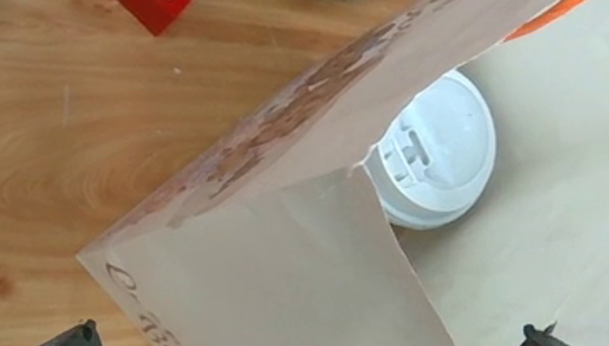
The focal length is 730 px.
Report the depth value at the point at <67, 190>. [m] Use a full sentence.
From where the picture was taken, the point at <67, 190> is about 0.395 meters away.
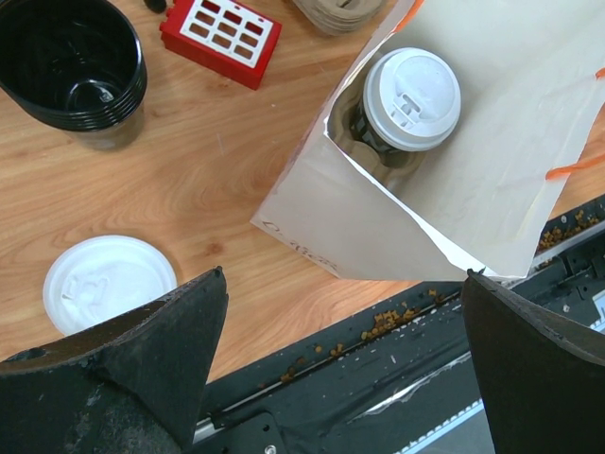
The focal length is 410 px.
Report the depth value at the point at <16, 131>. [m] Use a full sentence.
From where the picture was taken, the point at <16, 131> is about 0.381 meters away.
